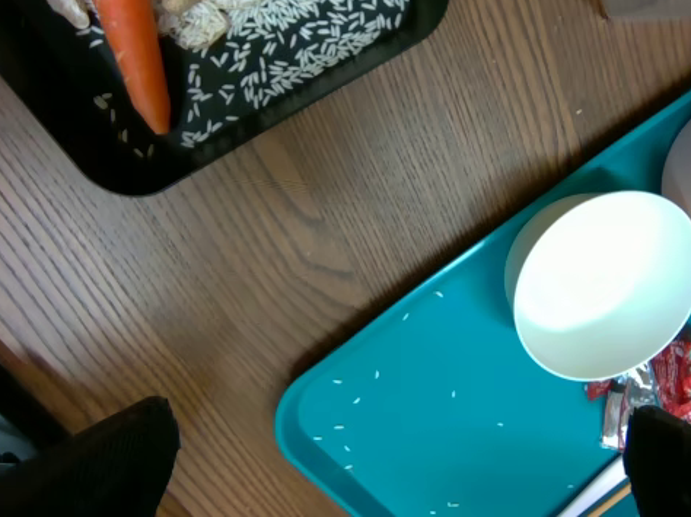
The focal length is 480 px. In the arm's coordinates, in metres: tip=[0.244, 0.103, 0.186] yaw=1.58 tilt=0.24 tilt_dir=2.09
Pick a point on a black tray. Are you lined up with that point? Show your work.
Black tray: pixel (24, 37)
Where the gripper would land: (332, 203)
Offset right in the picture ≈ -0.136 m
Offset up in the picture ≈ 0.085 m
Picture right, in the arm's axes = (cos(yaw), sin(yaw)) = (cos(1.58), sin(1.58)) = (-0.009, 1.000)
Picture up, in the arm's axes = (-sin(yaw), cos(yaw)) = (-1.000, -0.009)
Move = offset right * picture right + offset up * picture up = -0.136 * (-0.009, 1.000) + 0.085 * (-1.000, -0.009) = (-0.084, -0.137) m
New position = tip + move = (0.244, 0.103) + (-0.084, -0.137) = (0.160, -0.034) m
Length of the move = sqrt((-0.084)^2 + (-0.137)^2) = 0.161 m
Lined up (within 0.02 m)? 0.161 >= 0.02, so no
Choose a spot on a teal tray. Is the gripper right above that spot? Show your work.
Teal tray: pixel (427, 408)
Where the gripper would land: (332, 203)
Offset right in the picture ≈ 0.060 m
Offset up in the picture ≈ -0.148 m
Picture right, in the arm's axes = (cos(yaw), sin(yaw)) = (cos(1.58), sin(1.58)) = (-0.009, 1.000)
Picture up, in the arm's axes = (-sin(yaw), cos(yaw)) = (-1.000, -0.009)
Move = offset right * picture right + offset up * picture up = 0.060 * (-0.009, 1.000) + (-0.148) * (-1.000, -0.009) = (0.147, 0.061) m
New position = tip + move = (0.244, 0.103) + (0.147, 0.061) = (0.391, 0.164) m
Length of the move = sqrt(0.147^2 + 0.061^2) = 0.159 m
Lined up (within 0.02 m)? 0.159 >= 0.02, so no
